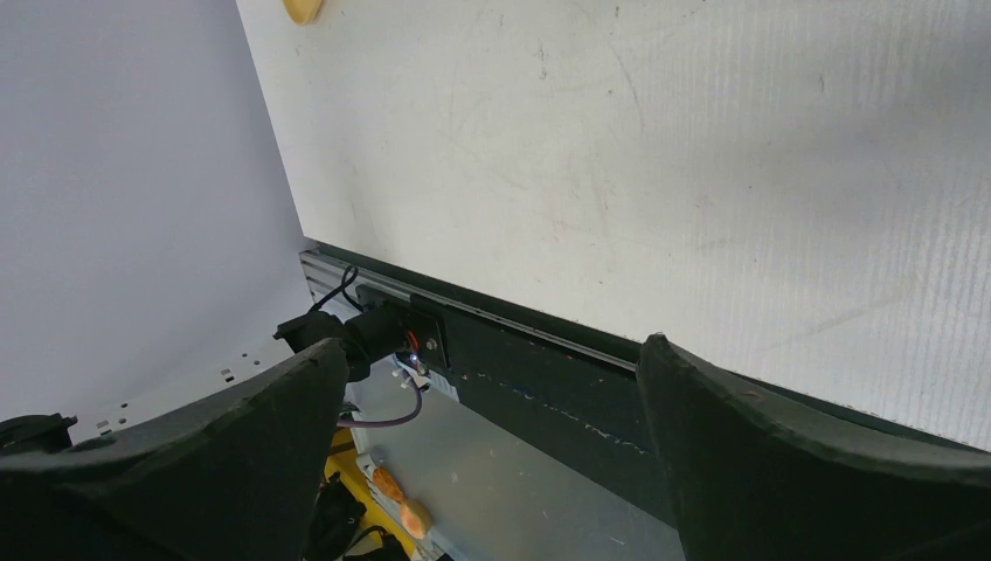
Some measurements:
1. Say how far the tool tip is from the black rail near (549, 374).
32.3 cm
